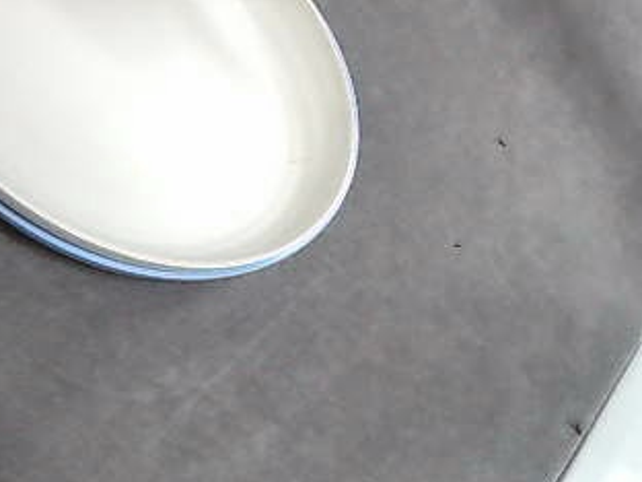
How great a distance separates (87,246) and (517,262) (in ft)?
0.752

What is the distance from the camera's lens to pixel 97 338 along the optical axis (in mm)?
356

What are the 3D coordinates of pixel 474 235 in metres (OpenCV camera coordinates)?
(0.078, -0.002, 0.477)

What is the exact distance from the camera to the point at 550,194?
0.519 meters

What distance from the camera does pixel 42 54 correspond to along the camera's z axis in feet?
1.313

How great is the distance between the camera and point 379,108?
0.489 metres

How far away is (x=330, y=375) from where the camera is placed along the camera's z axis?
398mm

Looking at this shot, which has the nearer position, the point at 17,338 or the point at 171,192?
the point at 17,338

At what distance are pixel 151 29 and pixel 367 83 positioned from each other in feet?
0.382

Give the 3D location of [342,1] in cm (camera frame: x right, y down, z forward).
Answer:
(1.1, -12.6, 51.3)

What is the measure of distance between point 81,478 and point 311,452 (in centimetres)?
9.5

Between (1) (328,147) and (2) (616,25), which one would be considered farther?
(2) (616,25)

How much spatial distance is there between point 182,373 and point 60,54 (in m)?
0.147

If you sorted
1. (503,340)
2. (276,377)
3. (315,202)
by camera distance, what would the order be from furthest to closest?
1. (503,340)
2. (315,202)
3. (276,377)

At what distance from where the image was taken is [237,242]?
40.0cm

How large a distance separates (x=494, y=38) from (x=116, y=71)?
241mm

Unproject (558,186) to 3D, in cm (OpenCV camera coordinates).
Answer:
(13.1, -3.0, 52.5)

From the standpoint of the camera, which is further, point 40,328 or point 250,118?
point 250,118

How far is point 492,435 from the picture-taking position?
16.64 inches

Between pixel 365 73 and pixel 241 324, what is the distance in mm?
170

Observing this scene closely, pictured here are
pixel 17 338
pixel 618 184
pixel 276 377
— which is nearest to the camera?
pixel 17 338

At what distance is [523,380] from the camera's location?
0.447 metres

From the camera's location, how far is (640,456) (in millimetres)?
458
